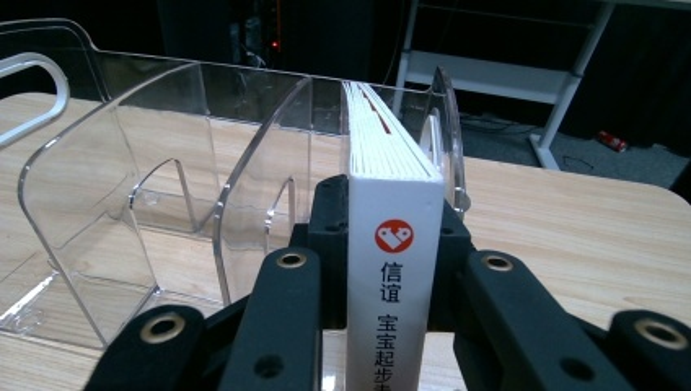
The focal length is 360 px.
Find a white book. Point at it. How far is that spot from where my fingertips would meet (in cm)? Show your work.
Where the fingertips would meet: pixel (373, 216), depth ≈ 11.2 cm
White book: pixel (377, 183), depth ≈ 6.5 cm
Ahead = object depth - fingertip depth = 6.5 - 11.2 = -4.7 cm
Right of the fingertips ≈ -0.3 cm
Down from the fingertips ≈ -0.9 cm
Total distance = √(ahead² + right² + down²) = √((-4.7)² + (-0.3)² + (-0.9)²) = 4.8 cm
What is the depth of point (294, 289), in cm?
6.5
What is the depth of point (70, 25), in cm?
22.9
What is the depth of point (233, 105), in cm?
24.7
